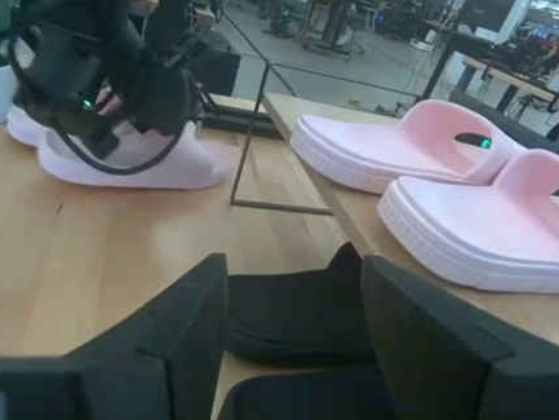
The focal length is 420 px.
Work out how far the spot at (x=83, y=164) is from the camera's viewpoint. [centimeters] 46.6 centimeters or so.
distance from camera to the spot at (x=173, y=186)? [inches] Somewhere near 21.0 inches.
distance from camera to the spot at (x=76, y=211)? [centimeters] About 44.9 centimeters.
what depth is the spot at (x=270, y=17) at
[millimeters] The camera is 4752 millimeters from the spot at (x=270, y=17).
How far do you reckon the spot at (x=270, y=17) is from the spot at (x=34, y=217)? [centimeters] Roughly 484.9 centimeters.
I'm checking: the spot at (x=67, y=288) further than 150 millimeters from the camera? yep
